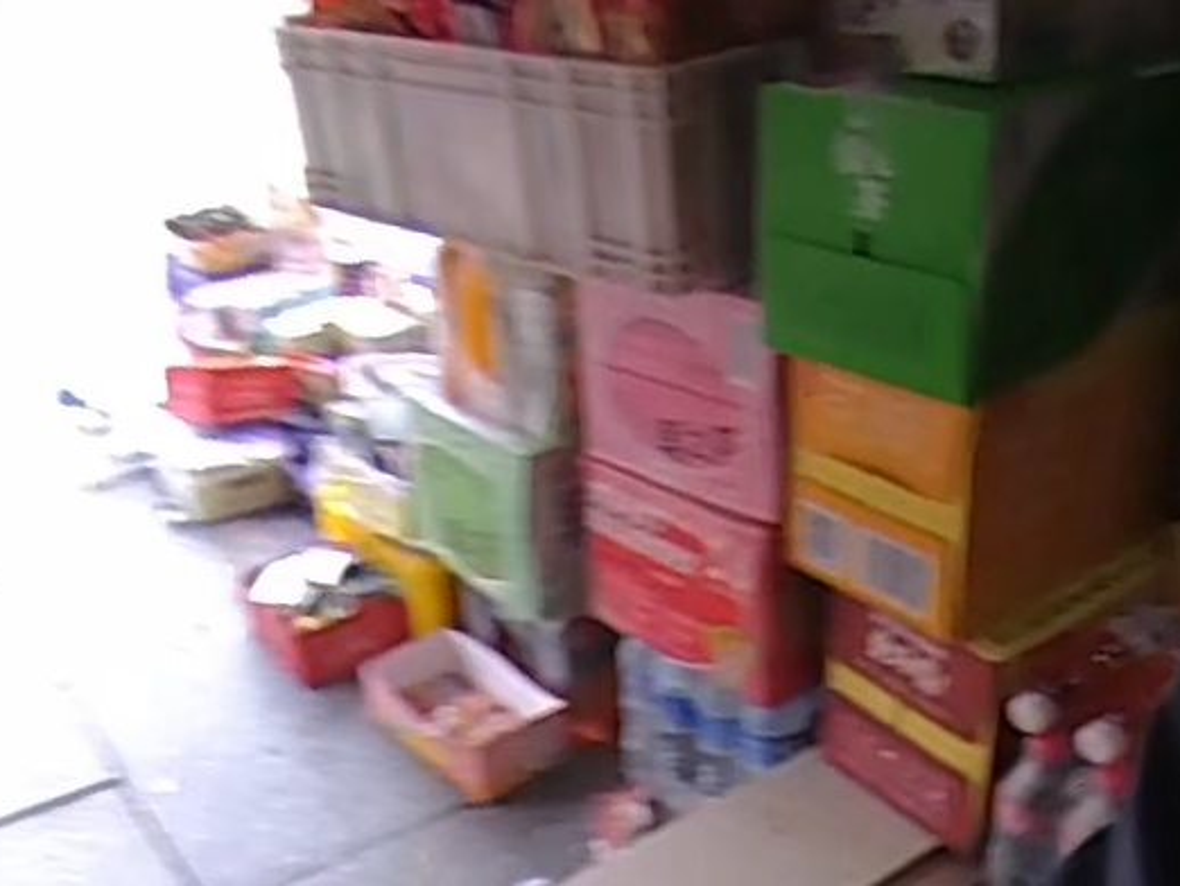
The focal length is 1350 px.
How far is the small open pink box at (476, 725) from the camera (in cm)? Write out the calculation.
Edge pixels: (392, 649), (538, 773)
Actual size ≈ 22.7 cm
Size in pixels = √((538 - 392)² + (773 - 649)²) = 192 px
Depth = focal length · actual size / size in pixels = 1350 · 22.7 / 192 = 159.6 cm
